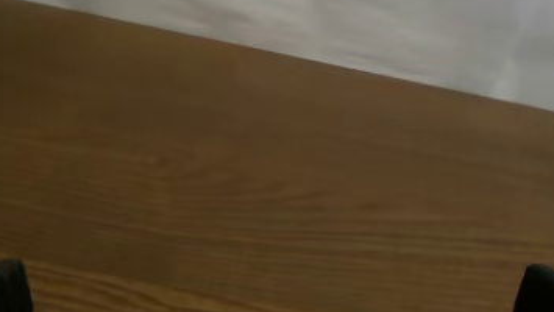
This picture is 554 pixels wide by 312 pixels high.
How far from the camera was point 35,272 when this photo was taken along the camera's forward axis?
0.303 meters

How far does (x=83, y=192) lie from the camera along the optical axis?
1.195ft

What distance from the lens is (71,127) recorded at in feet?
1.388

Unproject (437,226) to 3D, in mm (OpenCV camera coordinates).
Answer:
(128, 56, 412)

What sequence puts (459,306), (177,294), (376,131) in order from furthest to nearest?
1. (376,131)
2. (459,306)
3. (177,294)

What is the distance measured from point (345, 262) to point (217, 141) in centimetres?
15.9

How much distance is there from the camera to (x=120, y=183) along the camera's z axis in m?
0.379

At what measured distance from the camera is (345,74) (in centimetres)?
61.6

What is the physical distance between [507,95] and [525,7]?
115 mm

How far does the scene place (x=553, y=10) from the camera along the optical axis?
0.580m

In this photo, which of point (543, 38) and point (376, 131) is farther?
point (543, 38)

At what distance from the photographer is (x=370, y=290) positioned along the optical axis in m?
0.344

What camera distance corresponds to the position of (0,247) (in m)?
0.312

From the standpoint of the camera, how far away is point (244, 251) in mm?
349

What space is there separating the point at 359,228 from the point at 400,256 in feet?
0.117

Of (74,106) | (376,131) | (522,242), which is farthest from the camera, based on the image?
(376,131)

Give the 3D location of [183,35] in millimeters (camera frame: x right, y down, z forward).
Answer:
(-117, -151, 620)

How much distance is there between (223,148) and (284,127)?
76 mm

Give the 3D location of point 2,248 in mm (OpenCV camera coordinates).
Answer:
(-169, 57, 312)

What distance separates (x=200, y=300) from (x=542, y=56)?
0.520 meters

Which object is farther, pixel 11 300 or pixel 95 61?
pixel 95 61

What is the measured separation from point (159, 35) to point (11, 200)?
32.0 cm

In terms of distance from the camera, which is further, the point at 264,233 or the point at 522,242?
the point at 522,242
